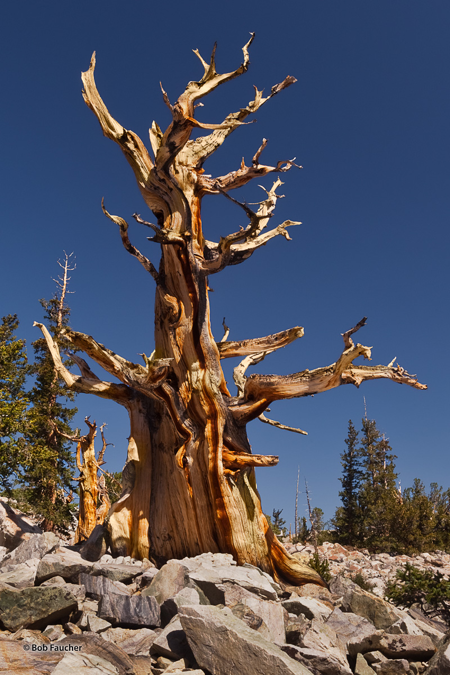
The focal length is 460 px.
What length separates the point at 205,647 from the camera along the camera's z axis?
281cm

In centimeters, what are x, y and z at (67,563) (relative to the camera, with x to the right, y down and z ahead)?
(-138, 198, 399)

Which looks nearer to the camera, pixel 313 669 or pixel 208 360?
pixel 313 669

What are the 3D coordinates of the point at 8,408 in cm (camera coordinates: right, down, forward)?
(-585, 193, 1234)

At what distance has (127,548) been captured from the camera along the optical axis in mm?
5852

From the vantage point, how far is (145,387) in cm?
605

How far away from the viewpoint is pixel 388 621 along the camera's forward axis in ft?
13.2

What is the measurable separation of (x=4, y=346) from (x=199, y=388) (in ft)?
31.6

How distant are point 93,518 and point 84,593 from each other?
6790 mm

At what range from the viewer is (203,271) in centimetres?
669

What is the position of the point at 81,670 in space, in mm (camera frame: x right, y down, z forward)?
(-776, 1796, 2461)

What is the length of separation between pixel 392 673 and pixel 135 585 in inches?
94.9

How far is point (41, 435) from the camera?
1368cm

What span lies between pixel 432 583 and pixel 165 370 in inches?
165

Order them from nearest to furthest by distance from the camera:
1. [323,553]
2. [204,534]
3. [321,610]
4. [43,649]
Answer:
[43,649] < [321,610] < [204,534] < [323,553]

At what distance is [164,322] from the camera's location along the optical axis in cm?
677

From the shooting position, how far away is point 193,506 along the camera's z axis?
573 cm

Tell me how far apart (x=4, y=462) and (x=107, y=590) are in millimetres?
9842

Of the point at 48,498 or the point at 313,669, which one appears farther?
the point at 48,498

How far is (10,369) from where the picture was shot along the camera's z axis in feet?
45.1

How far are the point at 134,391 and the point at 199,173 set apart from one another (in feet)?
12.1

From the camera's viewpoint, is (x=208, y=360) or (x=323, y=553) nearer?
(x=208, y=360)

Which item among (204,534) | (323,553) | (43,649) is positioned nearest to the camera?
(43,649)
